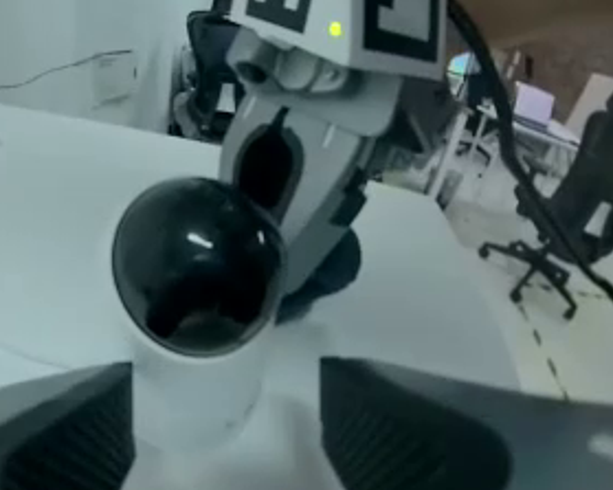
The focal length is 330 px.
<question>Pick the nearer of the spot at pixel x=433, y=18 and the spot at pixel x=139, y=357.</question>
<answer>spot at pixel x=139, y=357</answer>
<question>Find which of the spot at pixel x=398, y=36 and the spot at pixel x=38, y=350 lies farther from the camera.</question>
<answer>spot at pixel x=38, y=350</answer>
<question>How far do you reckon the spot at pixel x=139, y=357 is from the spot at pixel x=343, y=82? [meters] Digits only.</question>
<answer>0.132</answer>
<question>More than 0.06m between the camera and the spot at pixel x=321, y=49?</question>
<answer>yes</answer>
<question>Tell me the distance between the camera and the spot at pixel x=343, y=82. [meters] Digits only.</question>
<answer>0.132</answer>
